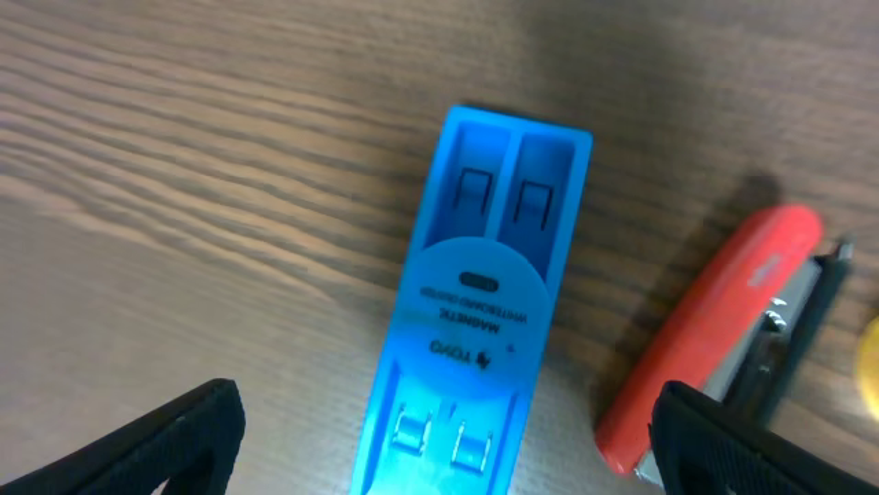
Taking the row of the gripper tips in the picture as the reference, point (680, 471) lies below it.
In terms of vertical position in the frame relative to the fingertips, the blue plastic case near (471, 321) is further up.
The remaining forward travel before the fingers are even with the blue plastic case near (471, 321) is 4.8 centimeters.
